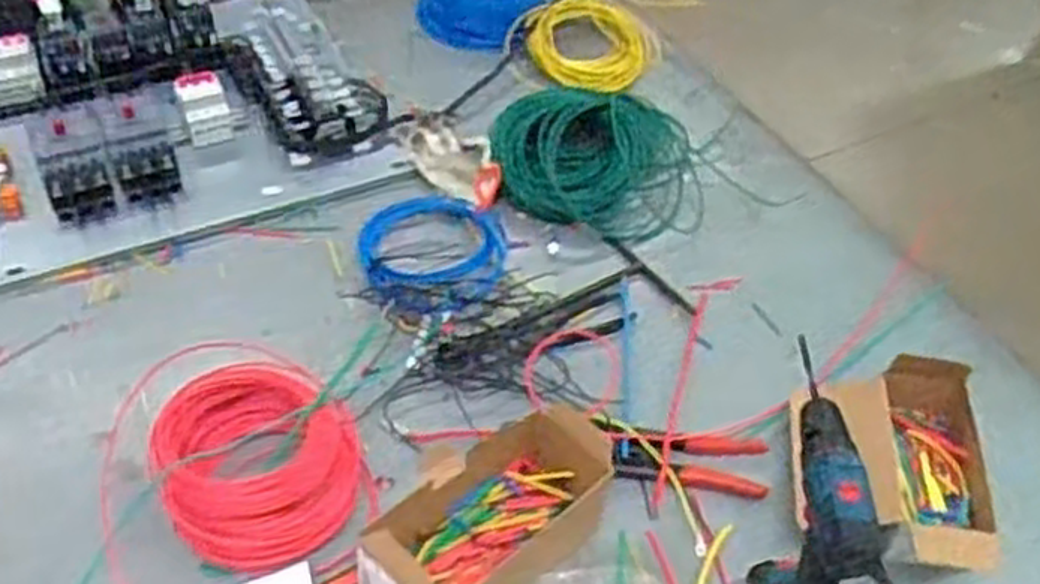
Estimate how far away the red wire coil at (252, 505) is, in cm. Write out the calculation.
Edges: (148, 463), (363, 463)
Real size ~ 20.5 cm
Size in pixels = 363 - 148 = 215 px
Focal length ~ 1060 px
Distance from the camera = focal length * real size / size in pixels = 1060 * 20.5 / 215 = 101.1 cm
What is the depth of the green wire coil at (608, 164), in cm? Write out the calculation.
Edges: (492, 157), (693, 157)
Real size ~ 25.3 cm
Size in pixels = 693 - 492 = 201 px
Distance from the camera = focal length * real size / size in pixels = 1060 * 25.3 / 201 = 133.4 cm
